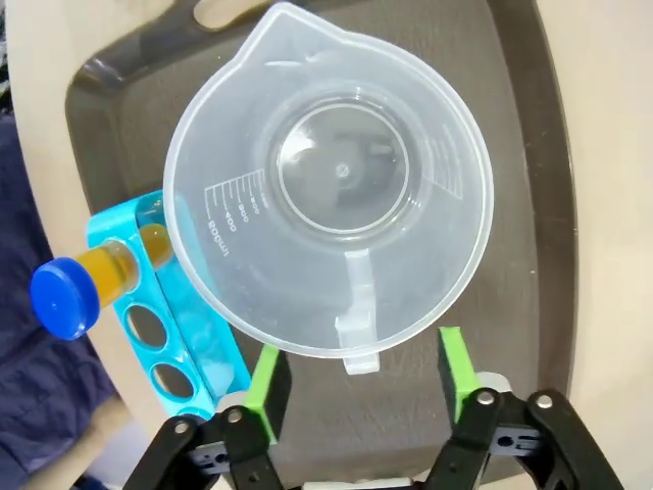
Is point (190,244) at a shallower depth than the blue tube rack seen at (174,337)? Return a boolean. True
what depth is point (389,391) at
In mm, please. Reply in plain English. Relative to the camera, point (389,391) sits at a depth of 254 millimetres.
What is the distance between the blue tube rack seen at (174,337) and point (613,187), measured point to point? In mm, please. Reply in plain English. As the crow flies, the blue tube rack seen at (174,337) to point (613,187) is 293 millimetres.
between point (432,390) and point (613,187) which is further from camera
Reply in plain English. From the camera's viewpoint, the farther of point (432,390) and point (613,187) is point (432,390).
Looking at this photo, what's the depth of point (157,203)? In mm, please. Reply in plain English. The range from the camera to point (157,203) is 191 millimetres.
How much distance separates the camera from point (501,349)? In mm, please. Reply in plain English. The z-distance from the camera to point (501,349) is 236 millimetres.
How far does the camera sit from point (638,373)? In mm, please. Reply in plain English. The camera's distance to point (638,373) comes out to 241 millimetres.
